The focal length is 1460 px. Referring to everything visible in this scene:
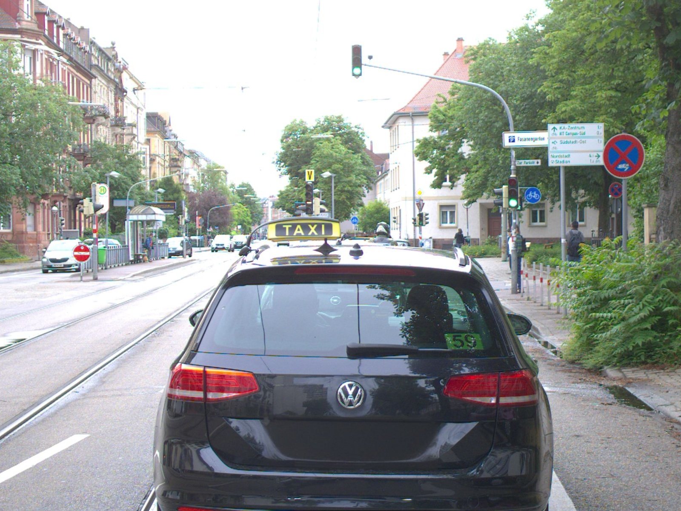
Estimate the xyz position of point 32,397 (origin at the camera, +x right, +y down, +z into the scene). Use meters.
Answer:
(-2.92, 1.34, 13.88)

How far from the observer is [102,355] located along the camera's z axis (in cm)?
1849

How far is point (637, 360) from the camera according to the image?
55.6 feet

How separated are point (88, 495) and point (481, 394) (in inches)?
141

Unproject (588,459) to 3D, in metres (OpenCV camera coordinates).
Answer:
(1.77, 1.45, 10.40)

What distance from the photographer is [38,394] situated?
14.0 metres

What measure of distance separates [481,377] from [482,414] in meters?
0.17

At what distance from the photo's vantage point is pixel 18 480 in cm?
915

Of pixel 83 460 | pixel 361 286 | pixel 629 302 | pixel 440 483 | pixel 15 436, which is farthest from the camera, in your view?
pixel 629 302

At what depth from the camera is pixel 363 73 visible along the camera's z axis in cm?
3787

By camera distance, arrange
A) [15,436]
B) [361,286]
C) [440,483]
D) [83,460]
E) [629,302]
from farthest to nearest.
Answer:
1. [629,302]
2. [15,436]
3. [83,460]
4. [361,286]
5. [440,483]

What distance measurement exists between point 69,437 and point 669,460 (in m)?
4.43

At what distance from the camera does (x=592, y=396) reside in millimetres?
14798

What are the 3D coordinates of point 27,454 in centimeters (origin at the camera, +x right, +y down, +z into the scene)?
(-219, 139, 1028)

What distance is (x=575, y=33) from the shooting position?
150ft

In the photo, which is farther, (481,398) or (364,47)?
(364,47)

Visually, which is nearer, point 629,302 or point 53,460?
point 53,460

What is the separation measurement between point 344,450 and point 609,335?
41.4 ft

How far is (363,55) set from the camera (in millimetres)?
37847

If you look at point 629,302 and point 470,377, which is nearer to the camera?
point 470,377

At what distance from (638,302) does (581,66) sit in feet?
97.6

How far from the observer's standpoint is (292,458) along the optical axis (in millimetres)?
5471

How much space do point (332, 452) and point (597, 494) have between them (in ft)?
11.7
